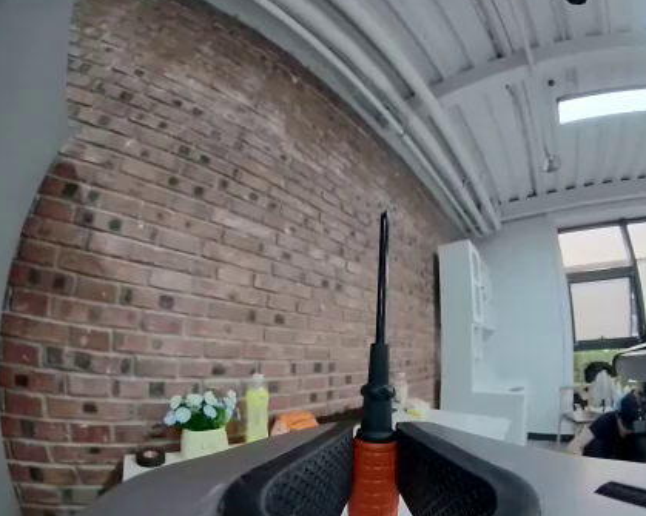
What's the z-distance of the point at (475, 301) from the camera?
1: 70.0cm
2: 310.9cm
3: 147.5cm
3
What distance separates the upright screwdriver located at (375, 495) from the camera?
1: 7.1cm
2: 15.1cm
3: 3.3cm
1
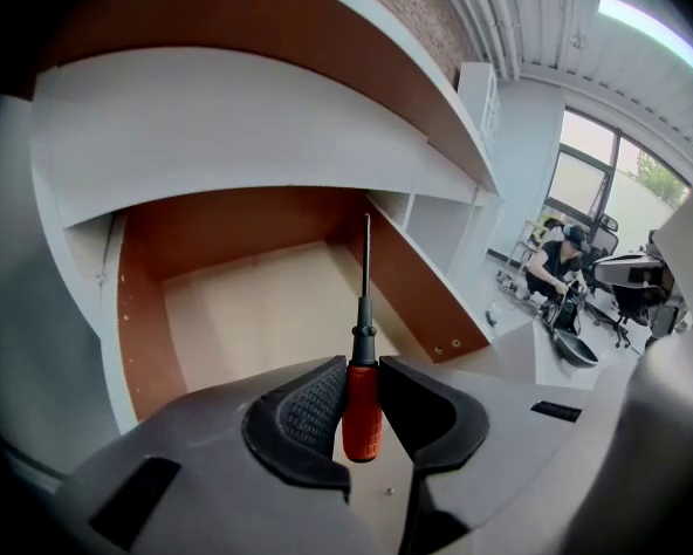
What's the z-distance of the point at (399, 232) from the camera?
1: 22.7cm
2: 33.1cm
3: 15.5cm
4: 48.4cm
1
What distance separates the point at (467, 261) from the camera?
1: 136.5cm
2: 13.5cm
3: 63.2cm
4: 29.2cm
1
